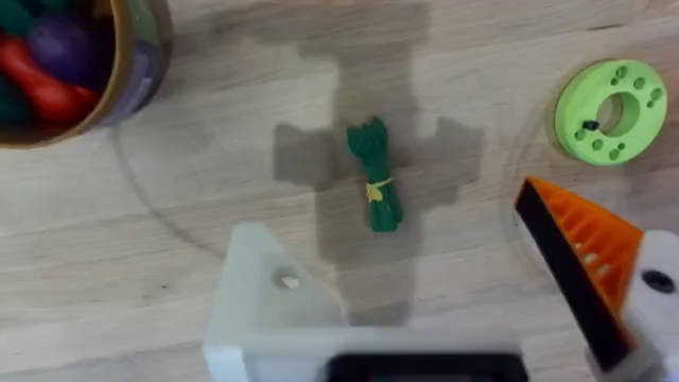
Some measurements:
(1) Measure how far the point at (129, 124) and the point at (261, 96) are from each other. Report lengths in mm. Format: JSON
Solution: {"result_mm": 116}
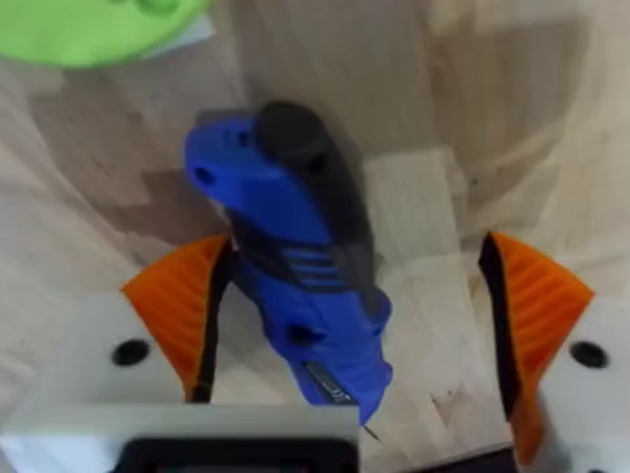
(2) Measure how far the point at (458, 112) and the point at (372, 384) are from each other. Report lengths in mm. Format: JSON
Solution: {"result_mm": 121}
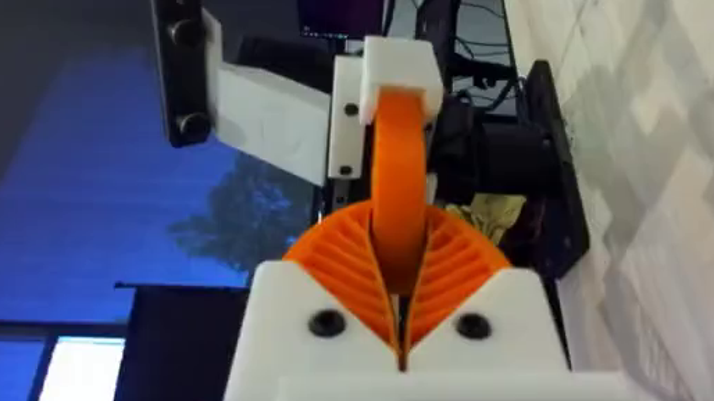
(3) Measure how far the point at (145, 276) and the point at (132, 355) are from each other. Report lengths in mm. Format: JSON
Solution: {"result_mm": 609}
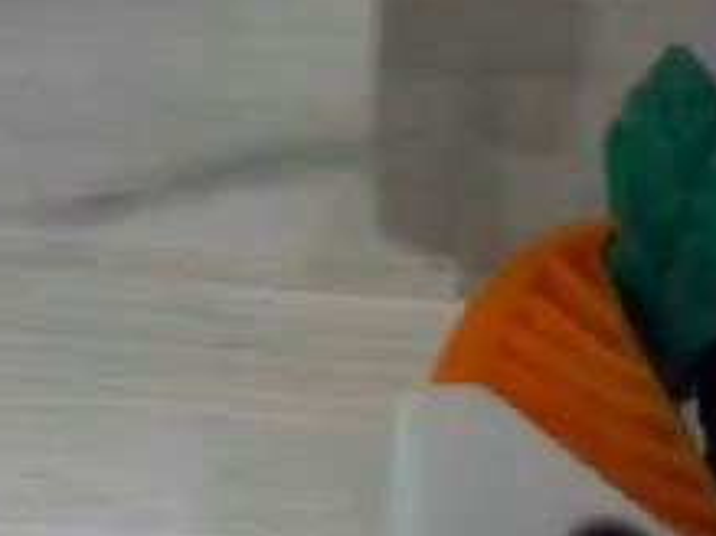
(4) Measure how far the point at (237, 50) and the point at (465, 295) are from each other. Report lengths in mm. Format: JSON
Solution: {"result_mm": 72}
